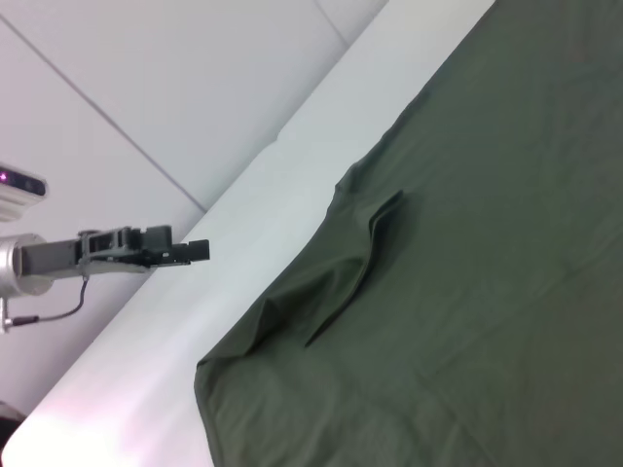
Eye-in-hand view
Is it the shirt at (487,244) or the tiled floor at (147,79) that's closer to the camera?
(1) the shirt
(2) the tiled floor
1
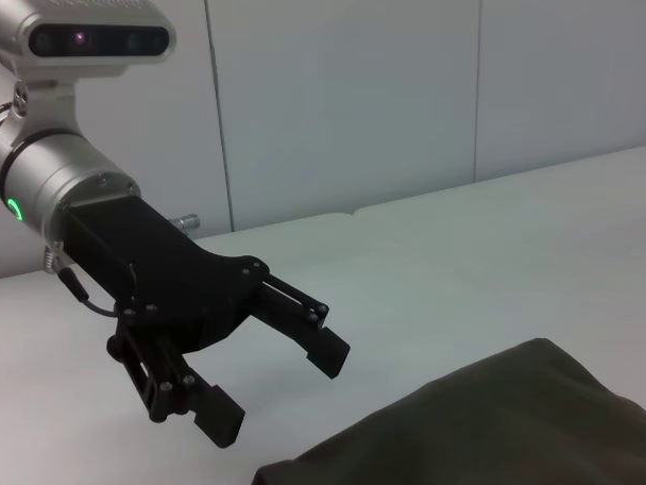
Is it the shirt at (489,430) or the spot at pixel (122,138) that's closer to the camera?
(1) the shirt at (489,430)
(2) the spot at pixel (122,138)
1
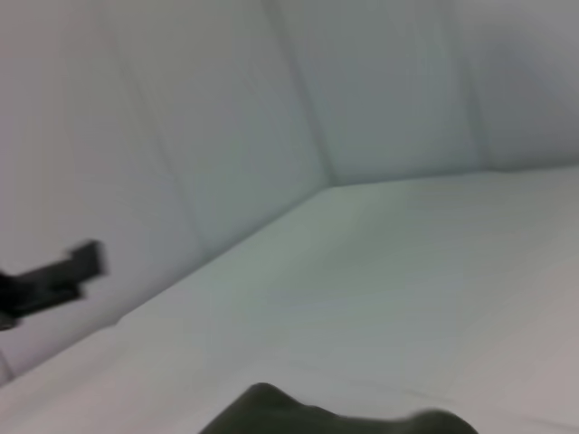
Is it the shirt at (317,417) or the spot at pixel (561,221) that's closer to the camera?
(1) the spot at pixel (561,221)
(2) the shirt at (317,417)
2
